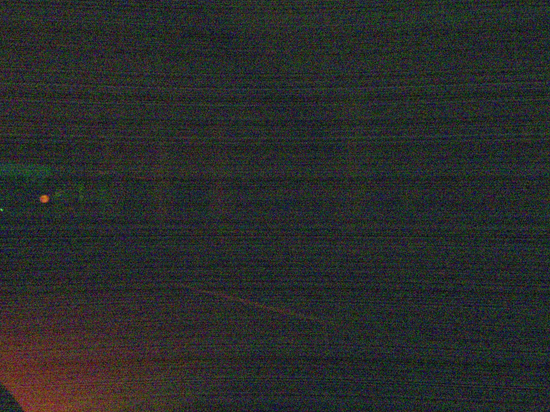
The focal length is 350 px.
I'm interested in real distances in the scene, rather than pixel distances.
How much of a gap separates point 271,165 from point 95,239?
16.2 metres

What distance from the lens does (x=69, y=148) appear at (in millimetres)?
19676

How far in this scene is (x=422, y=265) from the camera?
346 inches

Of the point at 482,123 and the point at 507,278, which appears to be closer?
the point at 507,278

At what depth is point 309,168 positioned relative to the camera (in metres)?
32.6

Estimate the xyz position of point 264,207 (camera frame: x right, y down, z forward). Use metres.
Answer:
(-1.39, 0.19, 43.44)

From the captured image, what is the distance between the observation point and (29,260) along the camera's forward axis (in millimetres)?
10167

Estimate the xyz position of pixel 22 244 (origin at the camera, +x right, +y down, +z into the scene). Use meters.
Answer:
(-11.15, 1.66, 15.03)

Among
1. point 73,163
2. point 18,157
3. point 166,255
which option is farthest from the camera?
point 73,163

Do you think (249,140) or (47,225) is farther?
(47,225)

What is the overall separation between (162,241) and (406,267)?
36.1 feet

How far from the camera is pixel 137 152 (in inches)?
859

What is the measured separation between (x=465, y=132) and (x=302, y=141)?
874 cm

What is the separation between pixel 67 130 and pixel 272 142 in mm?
10898

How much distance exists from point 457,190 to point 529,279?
27.4 m

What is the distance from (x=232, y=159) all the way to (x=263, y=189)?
34.5 metres

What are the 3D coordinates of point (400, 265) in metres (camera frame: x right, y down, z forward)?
(3.04, 1.42, 8.62)

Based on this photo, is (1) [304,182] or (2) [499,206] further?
(1) [304,182]

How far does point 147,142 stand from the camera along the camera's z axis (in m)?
19.5

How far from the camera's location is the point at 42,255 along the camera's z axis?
37.0ft

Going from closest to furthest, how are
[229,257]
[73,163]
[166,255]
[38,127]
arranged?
1. [229,257]
2. [166,255]
3. [38,127]
4. [73,163]

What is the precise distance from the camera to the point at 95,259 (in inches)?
402

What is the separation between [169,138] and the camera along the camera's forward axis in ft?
60.7
